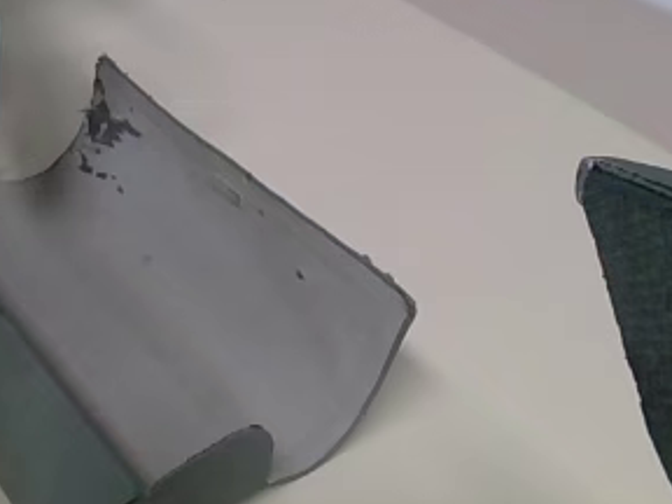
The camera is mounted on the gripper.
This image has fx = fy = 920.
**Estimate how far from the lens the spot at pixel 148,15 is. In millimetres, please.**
464 mm

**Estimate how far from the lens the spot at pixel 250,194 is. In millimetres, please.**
288 mm

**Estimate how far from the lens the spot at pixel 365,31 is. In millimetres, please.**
513 mm

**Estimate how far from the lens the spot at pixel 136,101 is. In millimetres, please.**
315 mm

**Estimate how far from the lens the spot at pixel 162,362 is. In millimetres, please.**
266 mm

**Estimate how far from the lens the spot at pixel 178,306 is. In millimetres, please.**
288 mm

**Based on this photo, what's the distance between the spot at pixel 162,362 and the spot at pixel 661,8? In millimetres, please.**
515 mm

